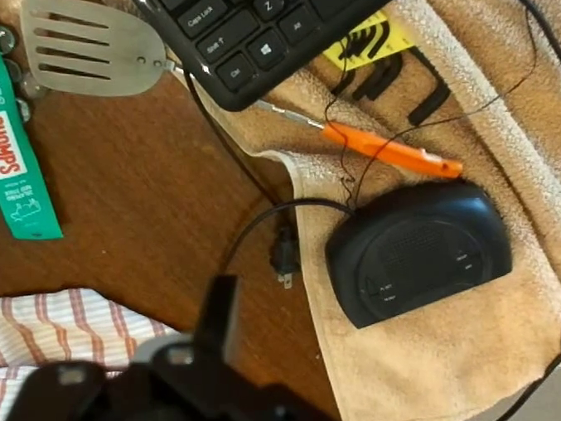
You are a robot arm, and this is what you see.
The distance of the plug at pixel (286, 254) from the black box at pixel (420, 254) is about 10 cm.
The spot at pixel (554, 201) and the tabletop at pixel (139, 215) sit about 32 cm from each other.
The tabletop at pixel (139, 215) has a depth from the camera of 47 cm.
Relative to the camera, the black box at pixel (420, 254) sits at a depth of 45 cm.
